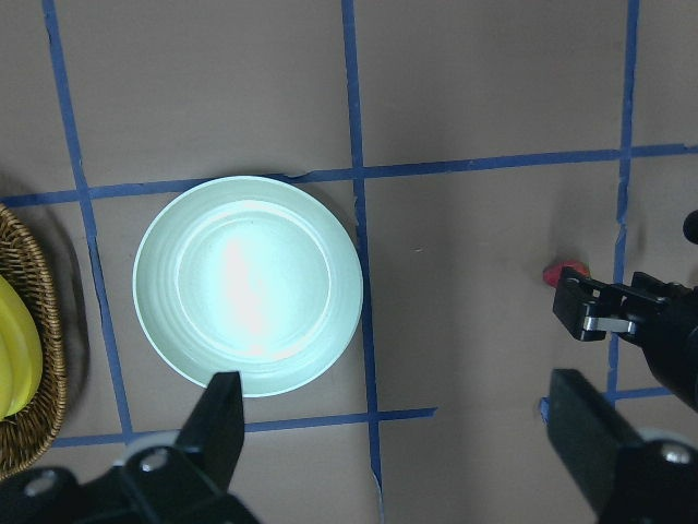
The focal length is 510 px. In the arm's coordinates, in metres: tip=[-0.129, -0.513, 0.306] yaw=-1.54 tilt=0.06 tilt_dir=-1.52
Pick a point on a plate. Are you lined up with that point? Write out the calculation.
Plate: pixel (248, 284)
Going straight down, the gripper lands at: (357, 234)
Error right in the image: about -0.099 m
Error up in the image: about -0.042 m
Image right, in the arm's axes = (cos(yaw), sin(yaw)) = (cos(-1.54), sin(-1.54)) = (0.031, -1.000)
Image up, in the arm's axes = (-sin(yaw), cos(yaw)) = (1.000, 0.031)
Move = error right * image right + error up * image up = -0.099 * (0.031, -1.000) + (-0.042) * (1.000, 0.031) = (-0.045, 0.098) m
Goal = tip + move = (-0.129, -0.513) + (-0.045, 0.098) = (-0.174, -0.415) m
Distance to move = sqrt((-0.045)^2 + 0.098^2) = 0.108 m
Lined up (within 0.02 m)? 0.108 >= 0.02, so no
